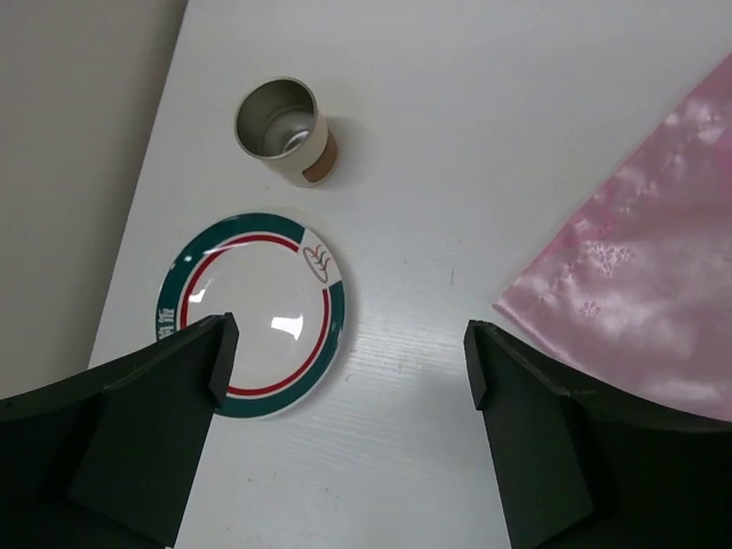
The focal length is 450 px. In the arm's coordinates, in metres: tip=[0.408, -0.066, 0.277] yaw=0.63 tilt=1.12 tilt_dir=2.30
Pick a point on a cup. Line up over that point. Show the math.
Cup: at (280, 130)
Going straight down, the gripper lands at: (421, 362)
Gap right in the picture ≈ -0.132 m
Gap up in the picture ≈ 0.226 m
Picture right, in the arm's axes = (cos(yaw), sin(yaw)) = (cos(0.63), sin(0.63)) = (0.808, 0.589)
Picture up, in the arm's axes = (-sin(yaw), cos(yaw)) = (-0.589, 0.808)
Move = gap right * picture right + gap up * picture up = -0.132 * (0.808, 0.589) + 0.226 * (-0.589, 0.808) = (-0.240, 0.105) m
Goal = tip + move = (0.408, -0.066) + (-0.240, 0.105) = (0.168, 0.039) m
Distance to move = sqrt((-0.240)^2 + 0.105^2) = 0.262 m
Lined up already (within 0.02 m)? 0.262 >= 0.02, so no
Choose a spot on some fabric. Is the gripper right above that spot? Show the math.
Fabric: at (623, 300)
Going straight down, the gripper lands at: (421, 362)
Gap right in the picture ≈ 0.167 m
Gap up in the picture ≈ 0.048 m
Picture right, in the arm's axes = (cos(yaw), sin(yaw)) = (cos(0.63), sin(0.63)) = (0.808, 0.589)
Picture up, in the arm's axes = (-sin(yaw), cos(yaw)) = (-0.589, 0.808)
Move = gap right * picture right + gap up * picture up = 0.167 * (0.808, 0.589) + 0.048 * (-0.589, 0.808) = (0.107, 0.137) m
Goal = tip + move = (0.408, -0.066) + (0.107, 0.137) = (0.515, 0.071) m
Distance to move = sqrt(0.107^2 + 0.137^2) = 0.174 m
Lined up (within 0.02 m)? 0.174 >= 0.02, so no
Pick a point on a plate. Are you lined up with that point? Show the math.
Plate: at (260, 268)
Going straight down, the gripper lands at: (421, 362)
Gap right in the picture ≈ -0.158 m
Gap up in the picture ≈ 0.093 m
Picture right, in the arm's axes = (cos(yaw), sin(yaw)) = (cos(0.63), sin(0.63)) = (0.808, 0.589)
Picture up, in the arm's axes = (-sin(yaw), cos(yaw)) = (-0.589, 0.808)
Move = gap right * picture right + gap up * picture up = -0.158 * (0.808, 0.589) + 0.093 * (-0.589, 0.808) = (-0.182, -0.018) m
Goal = tip + move = (0.408, -0.066) + (-0.182, -0.018) = (0.226, -0.084) m
Distance to move = sqrt((-0.182)^2 + (-0.018)^2) = 0.183 m
Lined up (within 0.02 m)? 0.183 >= 0.02, so no
